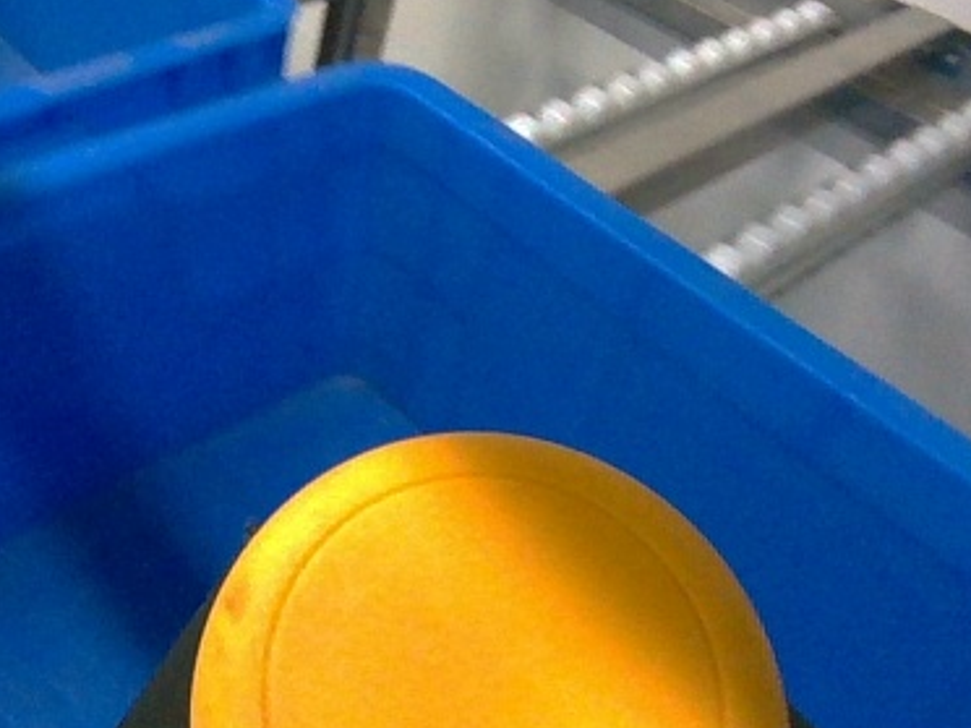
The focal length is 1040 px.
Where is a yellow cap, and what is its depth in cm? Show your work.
Position in the image: (489, 713)
Endpoints: (194, 687), (779, 687)
Size in pixels = 779 - 194 = 585 px
Physical size: about 3.8 cm
Depth = focal length * physical size / size in pixels = 1040 * 3.8 / 585 = 6.8 cm
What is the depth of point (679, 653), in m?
0.067
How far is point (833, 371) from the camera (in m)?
0.292
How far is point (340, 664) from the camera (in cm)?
6.7
